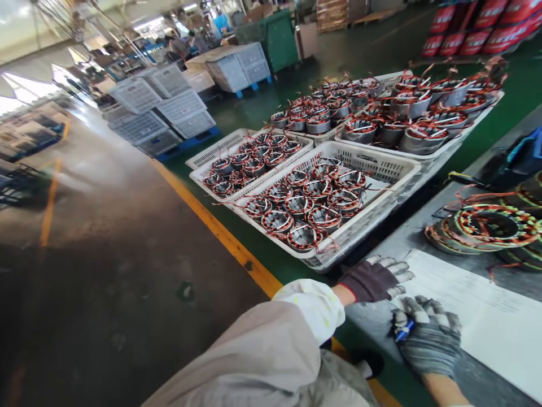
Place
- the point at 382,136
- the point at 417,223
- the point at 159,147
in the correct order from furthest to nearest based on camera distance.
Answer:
the point at 159,147, the point at 382,136, the point at 417,223

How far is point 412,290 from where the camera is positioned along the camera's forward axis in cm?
44.6

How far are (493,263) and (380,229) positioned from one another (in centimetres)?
70.4

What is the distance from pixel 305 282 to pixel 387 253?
0.310 meters

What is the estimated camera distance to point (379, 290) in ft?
1.372

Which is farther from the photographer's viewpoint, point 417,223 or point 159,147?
point 159,147

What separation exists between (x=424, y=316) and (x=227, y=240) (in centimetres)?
131.3

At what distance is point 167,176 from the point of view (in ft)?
7.399

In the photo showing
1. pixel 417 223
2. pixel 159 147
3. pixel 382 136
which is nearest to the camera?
pixel 417 223

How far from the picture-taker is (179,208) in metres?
1.986

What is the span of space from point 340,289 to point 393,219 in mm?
991

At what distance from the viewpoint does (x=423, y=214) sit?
0.556 m

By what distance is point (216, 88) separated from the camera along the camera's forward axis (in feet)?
11.295

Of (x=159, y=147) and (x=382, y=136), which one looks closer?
(x=382, y=136)

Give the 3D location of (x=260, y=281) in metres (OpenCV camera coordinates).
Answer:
(-0.069, 0.697, 1.207)

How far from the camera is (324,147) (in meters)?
0.841

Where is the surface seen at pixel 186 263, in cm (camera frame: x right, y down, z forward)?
(-67.9, 64.2, 145.2)

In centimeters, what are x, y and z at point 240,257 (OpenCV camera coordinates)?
(-23.7, 54.0, 136.4)

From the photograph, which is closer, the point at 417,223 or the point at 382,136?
the point at 417,223

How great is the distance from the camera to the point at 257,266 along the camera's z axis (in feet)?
4.222

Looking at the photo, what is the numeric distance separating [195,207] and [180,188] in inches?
17.14

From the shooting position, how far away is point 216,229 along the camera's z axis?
161.0 cm

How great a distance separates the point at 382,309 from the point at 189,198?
1.865m
